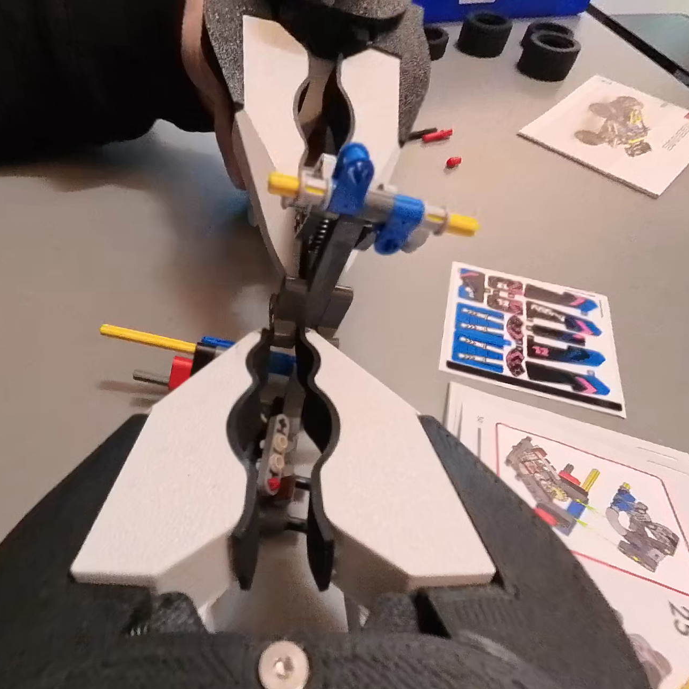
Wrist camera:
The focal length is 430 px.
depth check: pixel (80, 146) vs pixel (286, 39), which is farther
Pixel (80, 146) is more distant.

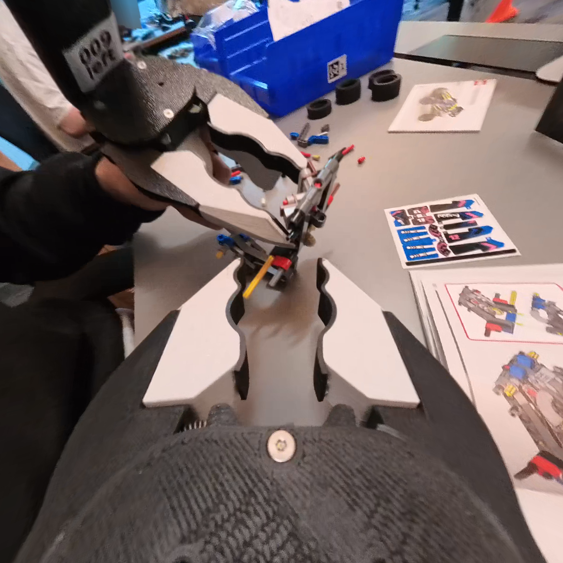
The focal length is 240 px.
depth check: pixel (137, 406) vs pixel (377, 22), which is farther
Pixel (377, 22) is more distant.

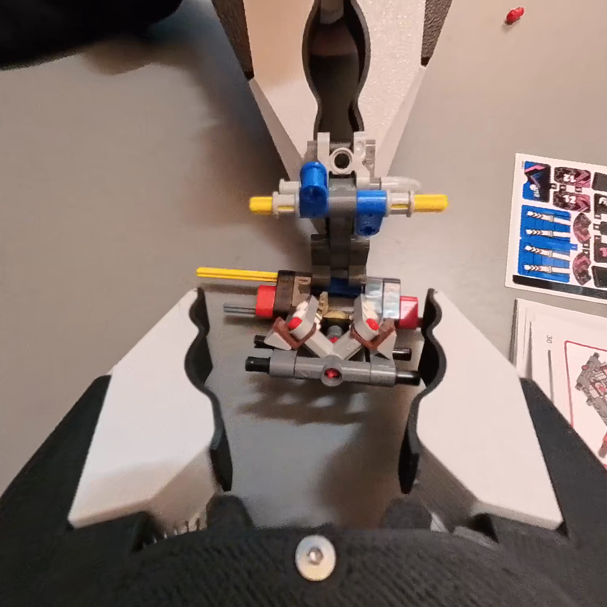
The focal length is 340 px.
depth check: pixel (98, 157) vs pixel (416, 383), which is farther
Pixel (98, 157) is more distant.

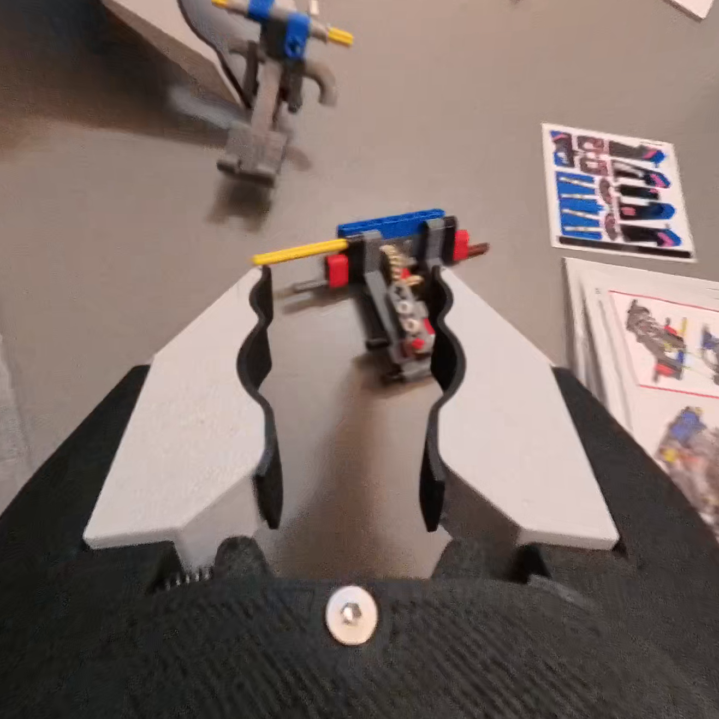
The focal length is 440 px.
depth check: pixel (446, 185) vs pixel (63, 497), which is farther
Pixel (446, 185) is more distant.

